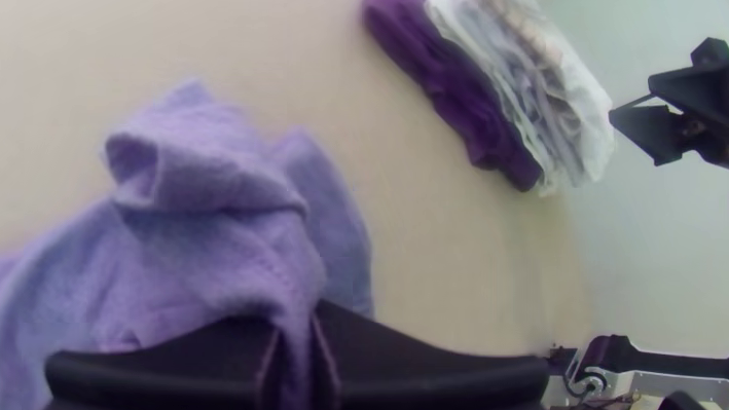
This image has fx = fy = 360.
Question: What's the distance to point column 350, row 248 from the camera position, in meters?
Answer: 0.221 m

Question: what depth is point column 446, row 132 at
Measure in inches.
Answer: 16.2 in

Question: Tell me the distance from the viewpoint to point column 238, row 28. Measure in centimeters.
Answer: 28.1 cm

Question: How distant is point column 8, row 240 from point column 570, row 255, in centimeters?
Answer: 74.6 cm

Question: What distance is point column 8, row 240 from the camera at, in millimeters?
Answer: 139 mm

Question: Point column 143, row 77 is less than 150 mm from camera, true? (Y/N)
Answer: N

